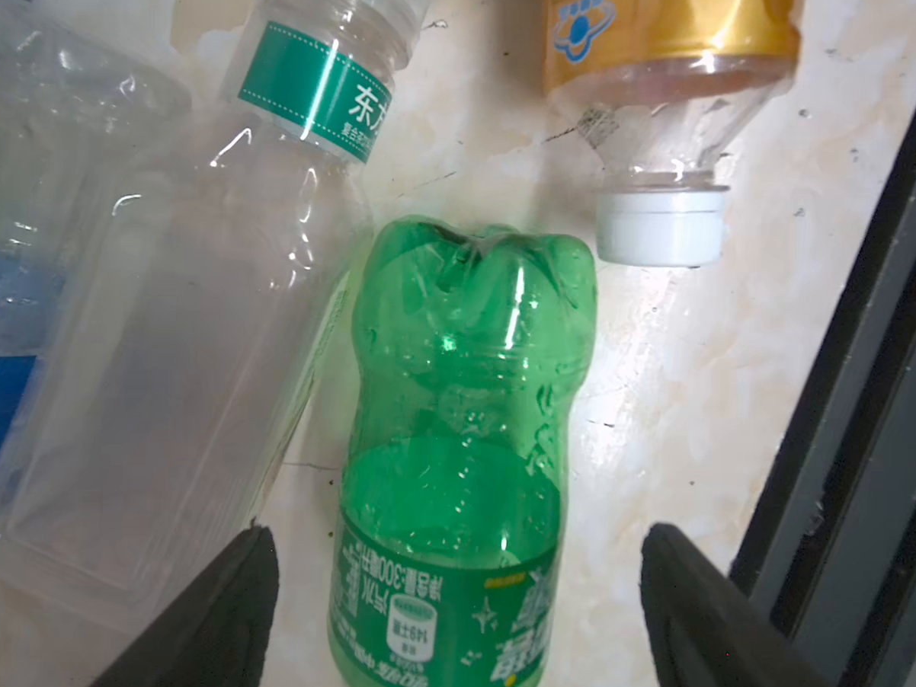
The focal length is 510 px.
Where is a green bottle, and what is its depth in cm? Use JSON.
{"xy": [477, 311], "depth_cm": 11.1}
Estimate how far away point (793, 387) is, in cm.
16.4
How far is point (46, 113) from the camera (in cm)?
11.1
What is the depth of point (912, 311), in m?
0.160
